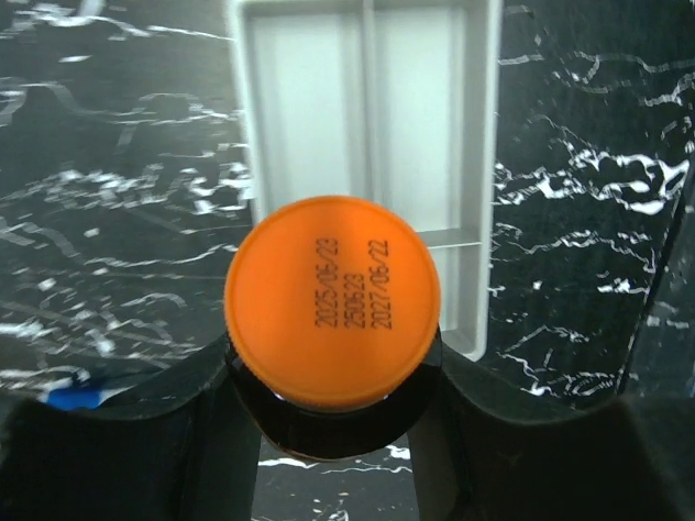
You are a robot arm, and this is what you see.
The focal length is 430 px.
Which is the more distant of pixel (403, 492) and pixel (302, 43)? Pixel (403, 492) lies farther out.
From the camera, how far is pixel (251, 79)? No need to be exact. Depth: 26 centimeters.
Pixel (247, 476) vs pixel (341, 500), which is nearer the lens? Pixel (247, 476) is nearer the lens.
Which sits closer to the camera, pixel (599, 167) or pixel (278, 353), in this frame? Pixel (278, 353), I think.
